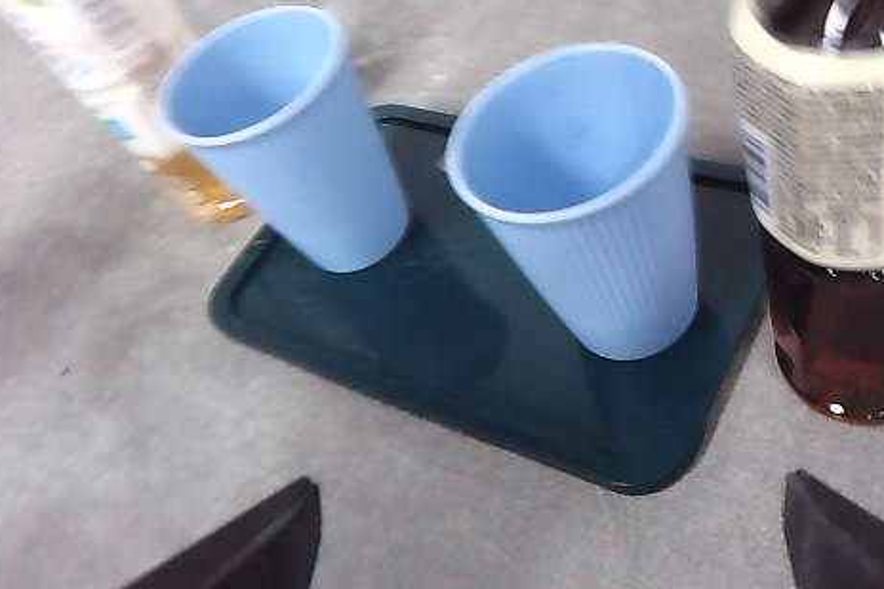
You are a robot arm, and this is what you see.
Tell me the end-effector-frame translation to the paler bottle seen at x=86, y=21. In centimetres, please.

left: 19.9 cm, up: 4.8 cm and forward: 28.3 cm

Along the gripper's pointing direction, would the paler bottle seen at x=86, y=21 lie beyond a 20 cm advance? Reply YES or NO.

YES

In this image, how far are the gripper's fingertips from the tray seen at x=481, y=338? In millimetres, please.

257 mm

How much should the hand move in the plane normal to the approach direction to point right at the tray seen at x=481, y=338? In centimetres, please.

left: 3.1 cm and down: 8.2 cm

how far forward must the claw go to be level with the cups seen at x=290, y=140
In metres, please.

0.239 m

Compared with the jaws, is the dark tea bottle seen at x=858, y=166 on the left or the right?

right

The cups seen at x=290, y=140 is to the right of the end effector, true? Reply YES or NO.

NO

